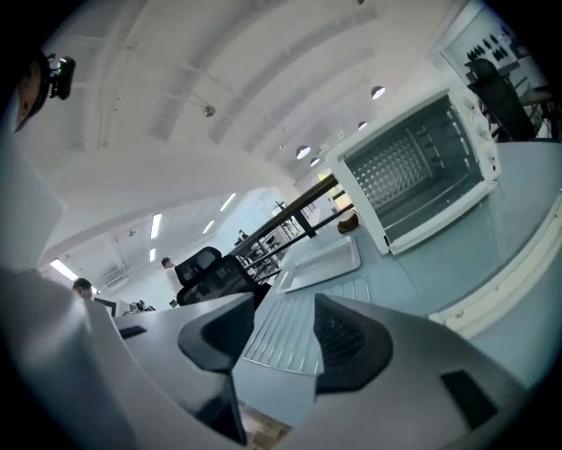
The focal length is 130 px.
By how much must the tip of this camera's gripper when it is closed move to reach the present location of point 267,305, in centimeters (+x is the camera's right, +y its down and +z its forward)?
(-5.4, 23.1, 34.7)

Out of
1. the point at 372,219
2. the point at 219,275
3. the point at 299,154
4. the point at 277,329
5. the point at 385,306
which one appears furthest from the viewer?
the point at 299,154

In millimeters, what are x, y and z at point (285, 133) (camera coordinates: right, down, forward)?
(64, -3144, 3794)

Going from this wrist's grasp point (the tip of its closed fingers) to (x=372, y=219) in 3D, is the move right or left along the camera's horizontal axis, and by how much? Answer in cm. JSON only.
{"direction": "right", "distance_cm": 19.6}

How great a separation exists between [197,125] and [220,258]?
3.107 meters

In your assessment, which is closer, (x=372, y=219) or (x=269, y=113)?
(x=372, y=219)

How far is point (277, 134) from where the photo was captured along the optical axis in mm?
3736

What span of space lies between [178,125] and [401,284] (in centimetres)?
348.4

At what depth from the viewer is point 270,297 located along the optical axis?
1.635 ft

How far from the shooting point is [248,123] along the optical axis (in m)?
2.953

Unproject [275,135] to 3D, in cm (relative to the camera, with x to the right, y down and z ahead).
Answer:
(-27.5, -299.2, 373.7)

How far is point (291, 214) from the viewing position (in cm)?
93.3

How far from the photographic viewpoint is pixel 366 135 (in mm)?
196

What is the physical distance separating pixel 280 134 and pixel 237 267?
14.374ft

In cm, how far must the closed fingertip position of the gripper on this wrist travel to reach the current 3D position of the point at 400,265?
28.6

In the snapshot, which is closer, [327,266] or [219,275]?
[327,266]

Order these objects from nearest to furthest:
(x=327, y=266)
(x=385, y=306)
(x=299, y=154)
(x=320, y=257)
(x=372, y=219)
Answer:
(x=385, y=306)
(x=372, y=219)
(x=327, y=266)
(x=320, y=257)
(x=299, y=154)

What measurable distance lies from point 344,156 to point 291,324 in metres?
0.404

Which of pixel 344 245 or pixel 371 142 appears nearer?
pixel 371 142

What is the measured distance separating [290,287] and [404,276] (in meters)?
0.349

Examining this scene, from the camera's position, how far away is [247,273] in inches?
39.28

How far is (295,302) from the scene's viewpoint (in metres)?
0.372

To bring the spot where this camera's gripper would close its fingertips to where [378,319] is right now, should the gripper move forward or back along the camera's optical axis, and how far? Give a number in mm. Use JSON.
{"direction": "back", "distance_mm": 60}

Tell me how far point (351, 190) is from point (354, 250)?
218 millimetres

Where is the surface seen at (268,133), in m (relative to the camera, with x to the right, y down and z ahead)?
(-0.480, -2.956, 3.553)

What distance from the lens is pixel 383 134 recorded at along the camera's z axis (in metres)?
0.193

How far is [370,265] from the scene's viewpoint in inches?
11.73
